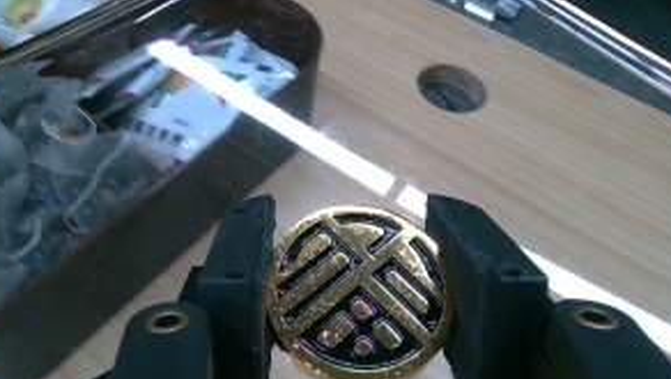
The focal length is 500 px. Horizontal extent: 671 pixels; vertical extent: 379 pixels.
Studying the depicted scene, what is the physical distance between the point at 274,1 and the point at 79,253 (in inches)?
7.25

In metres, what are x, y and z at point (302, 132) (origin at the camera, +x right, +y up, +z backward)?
(-0.020, 0.034, -0.298)

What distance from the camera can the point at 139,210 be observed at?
0.648 ft

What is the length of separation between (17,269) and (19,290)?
0.023 m

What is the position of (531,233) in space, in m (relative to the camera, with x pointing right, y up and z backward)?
(0.112, -0.025, -0.292)

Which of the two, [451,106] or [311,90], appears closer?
[311,90]

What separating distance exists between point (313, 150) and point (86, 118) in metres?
0.131

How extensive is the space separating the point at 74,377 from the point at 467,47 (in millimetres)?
340

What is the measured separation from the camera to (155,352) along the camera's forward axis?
0.193 ft

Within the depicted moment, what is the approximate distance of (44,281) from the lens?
17.2 cm

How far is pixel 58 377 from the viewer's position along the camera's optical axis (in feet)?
0.680

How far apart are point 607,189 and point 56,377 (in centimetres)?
32.3

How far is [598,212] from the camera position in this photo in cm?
30.8

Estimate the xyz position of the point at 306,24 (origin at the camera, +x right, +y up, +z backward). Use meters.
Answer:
(-0.017, 0.093, -0.282)

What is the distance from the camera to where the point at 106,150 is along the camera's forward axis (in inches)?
8.48

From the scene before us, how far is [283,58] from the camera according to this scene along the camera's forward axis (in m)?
0.315

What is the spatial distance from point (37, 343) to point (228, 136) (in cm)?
11.7

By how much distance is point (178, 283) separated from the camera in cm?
24.2

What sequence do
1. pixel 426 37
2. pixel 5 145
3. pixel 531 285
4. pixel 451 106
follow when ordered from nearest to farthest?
pixel 531 285
pixel 5 145
pixel 451 106
pixel 426 37

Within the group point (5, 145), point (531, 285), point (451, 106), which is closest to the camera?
point (531, 285)

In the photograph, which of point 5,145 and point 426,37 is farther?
point 426,37

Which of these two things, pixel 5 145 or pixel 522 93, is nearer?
pixel 5 145

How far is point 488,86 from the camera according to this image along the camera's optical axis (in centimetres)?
36.5
